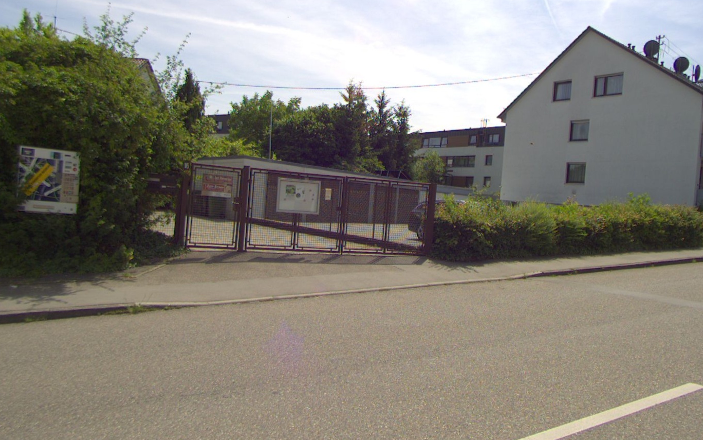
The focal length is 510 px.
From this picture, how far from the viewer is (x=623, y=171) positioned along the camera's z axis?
1206 inches

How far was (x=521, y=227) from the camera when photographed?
41.3 ft

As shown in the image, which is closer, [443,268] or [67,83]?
[67,83]

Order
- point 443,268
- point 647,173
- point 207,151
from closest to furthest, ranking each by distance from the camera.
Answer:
point 443,268, point 207,151, point 647,173

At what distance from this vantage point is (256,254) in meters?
9.96

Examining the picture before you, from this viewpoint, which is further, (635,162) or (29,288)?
(635,162)

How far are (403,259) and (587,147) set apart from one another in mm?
26053

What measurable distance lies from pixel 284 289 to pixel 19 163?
4769 mm

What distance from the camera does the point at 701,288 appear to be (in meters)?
9.19

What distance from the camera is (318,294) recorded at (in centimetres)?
805

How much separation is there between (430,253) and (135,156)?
6.50 meters

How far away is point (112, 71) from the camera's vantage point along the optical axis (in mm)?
9619

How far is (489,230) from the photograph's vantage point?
12.1 metres

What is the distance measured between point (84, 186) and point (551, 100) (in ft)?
106

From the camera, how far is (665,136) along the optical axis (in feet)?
94.6

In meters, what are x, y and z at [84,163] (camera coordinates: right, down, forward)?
(-4.52, -0.91, 8.43)

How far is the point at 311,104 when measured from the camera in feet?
121

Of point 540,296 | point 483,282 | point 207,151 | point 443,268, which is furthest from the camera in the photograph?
point 207,151

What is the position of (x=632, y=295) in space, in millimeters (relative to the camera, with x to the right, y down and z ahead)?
(4554, 1174, 8322)

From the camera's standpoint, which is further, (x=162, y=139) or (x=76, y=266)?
(x=162, y=139)

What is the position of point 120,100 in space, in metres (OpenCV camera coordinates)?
(-3.87, -1.92, 8.34)

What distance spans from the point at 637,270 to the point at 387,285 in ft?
20.3

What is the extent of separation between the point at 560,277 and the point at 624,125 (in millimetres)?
24704
